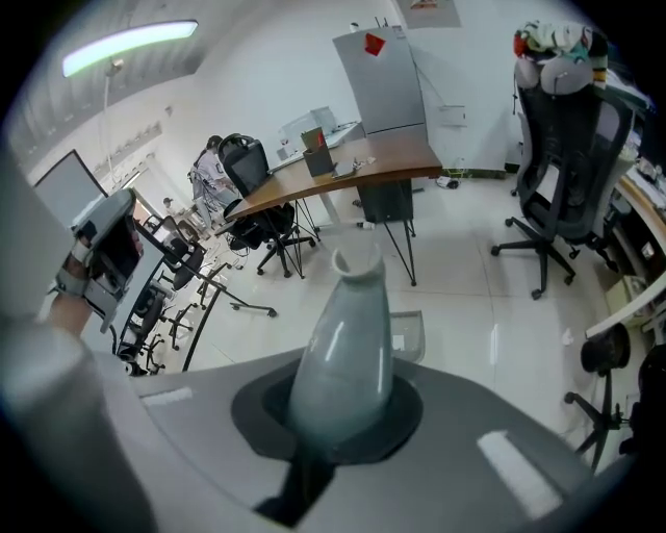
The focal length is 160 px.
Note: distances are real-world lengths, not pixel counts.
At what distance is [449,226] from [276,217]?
1374mm

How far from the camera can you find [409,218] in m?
1.23

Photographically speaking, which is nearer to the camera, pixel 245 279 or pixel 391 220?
pixel 391 220

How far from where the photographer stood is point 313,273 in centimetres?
130.7

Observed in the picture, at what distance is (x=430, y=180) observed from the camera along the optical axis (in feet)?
5.12

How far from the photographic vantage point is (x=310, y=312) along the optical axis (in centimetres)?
108.1

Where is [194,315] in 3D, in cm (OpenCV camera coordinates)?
(-183.9, 63.7, 160.2)

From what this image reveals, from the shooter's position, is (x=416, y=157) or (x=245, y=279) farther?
(x=245, y=279)

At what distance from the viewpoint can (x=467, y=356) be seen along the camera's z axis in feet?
1.92

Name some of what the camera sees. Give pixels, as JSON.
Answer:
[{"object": "pan", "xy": [408, 335]}, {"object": "pale grey handle", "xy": [349, 333]}]

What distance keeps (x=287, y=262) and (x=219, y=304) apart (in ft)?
3.20

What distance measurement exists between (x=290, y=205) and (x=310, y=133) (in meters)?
0.85

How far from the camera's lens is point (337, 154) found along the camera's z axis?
26.99 inches

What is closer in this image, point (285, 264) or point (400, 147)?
point (400, 147)

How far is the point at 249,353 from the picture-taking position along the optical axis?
3.413 feet

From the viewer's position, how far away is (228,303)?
1477 millimetres

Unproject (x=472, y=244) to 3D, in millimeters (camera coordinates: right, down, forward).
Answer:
(1024, -172, 932)

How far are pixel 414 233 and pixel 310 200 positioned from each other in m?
1.62
